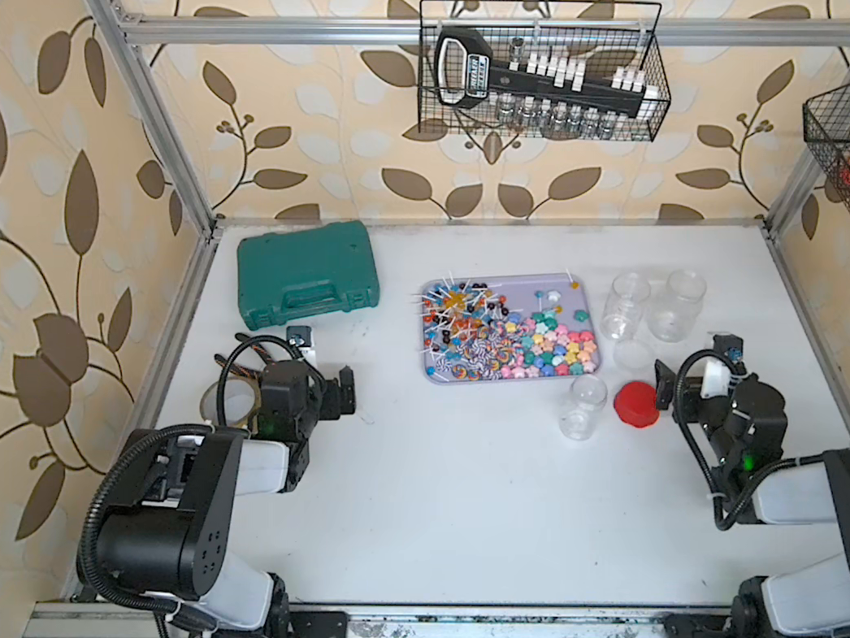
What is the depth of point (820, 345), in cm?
109.5
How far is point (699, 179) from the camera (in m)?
1.180
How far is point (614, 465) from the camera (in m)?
0.939
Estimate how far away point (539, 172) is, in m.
1.170
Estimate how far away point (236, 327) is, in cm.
105.0
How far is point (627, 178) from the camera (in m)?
1.183
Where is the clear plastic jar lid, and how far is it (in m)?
(630, 356), 1.040 m
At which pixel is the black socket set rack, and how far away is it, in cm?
(466, 71), 87.3 cm
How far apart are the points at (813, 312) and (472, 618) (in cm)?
84.8
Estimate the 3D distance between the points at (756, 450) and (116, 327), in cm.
94.9
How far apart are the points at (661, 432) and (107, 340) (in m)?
0.887
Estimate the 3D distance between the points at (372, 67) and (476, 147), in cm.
24.0
